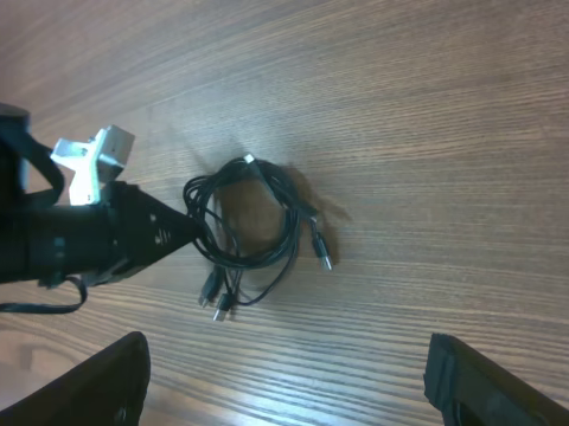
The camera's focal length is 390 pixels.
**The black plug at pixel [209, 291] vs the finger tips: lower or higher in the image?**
higher

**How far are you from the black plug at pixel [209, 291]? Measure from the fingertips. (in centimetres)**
32.5 cm

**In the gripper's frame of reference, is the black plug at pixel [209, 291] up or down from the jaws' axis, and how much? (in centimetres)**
down 17.3 cm

